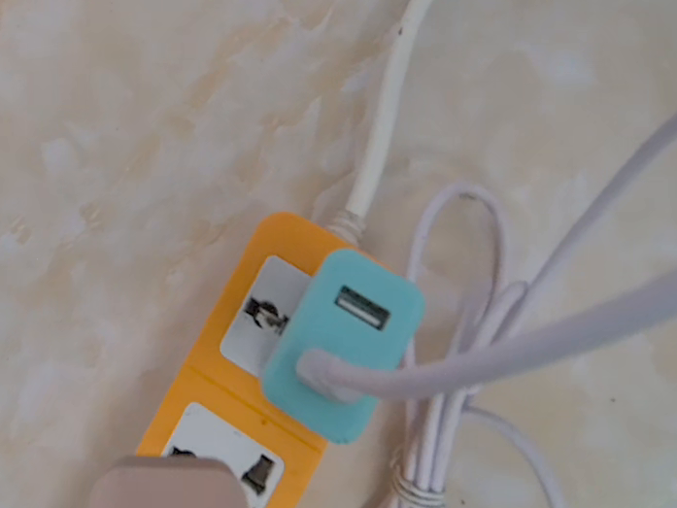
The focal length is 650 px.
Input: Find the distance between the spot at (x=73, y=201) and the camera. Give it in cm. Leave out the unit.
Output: 23.4
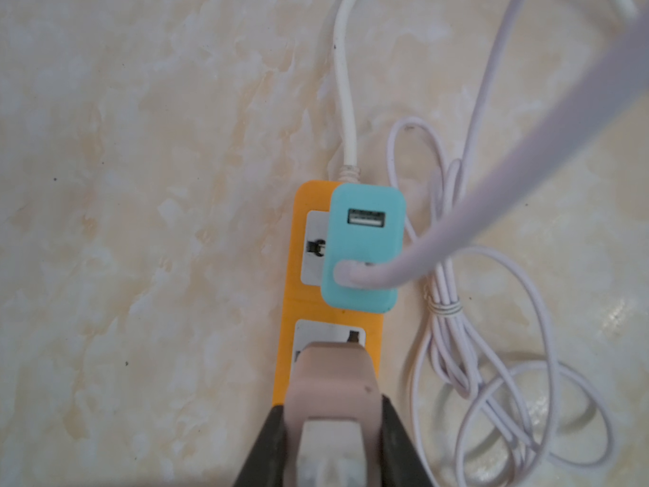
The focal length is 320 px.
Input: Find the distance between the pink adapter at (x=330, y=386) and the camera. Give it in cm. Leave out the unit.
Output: 8.1
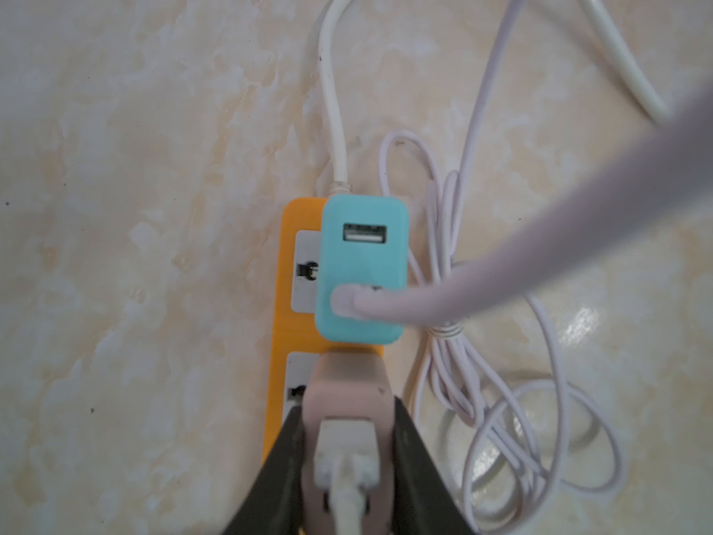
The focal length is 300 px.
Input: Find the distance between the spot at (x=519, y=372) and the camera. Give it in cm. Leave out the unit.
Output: 15.7
